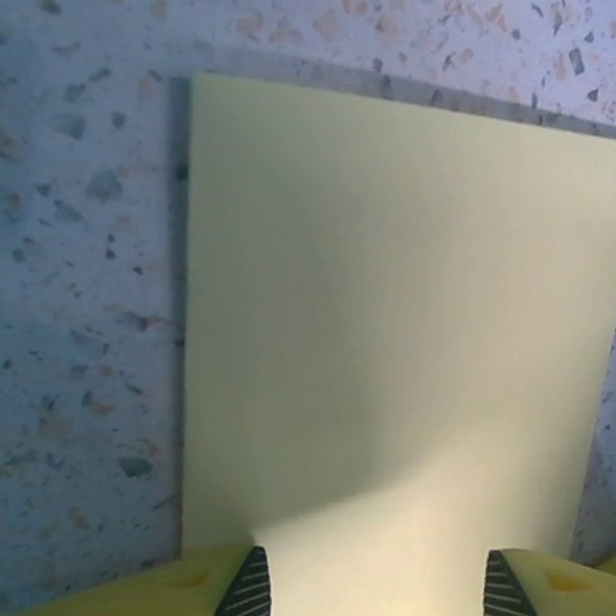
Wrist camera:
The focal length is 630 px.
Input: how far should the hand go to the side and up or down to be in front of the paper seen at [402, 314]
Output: 0.4 centimeters to the right and 3.2 centimeters up to line up with the paper seen at [402, 314].
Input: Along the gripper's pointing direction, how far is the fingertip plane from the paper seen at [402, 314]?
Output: 2.4 centimeters in the pointing direction.
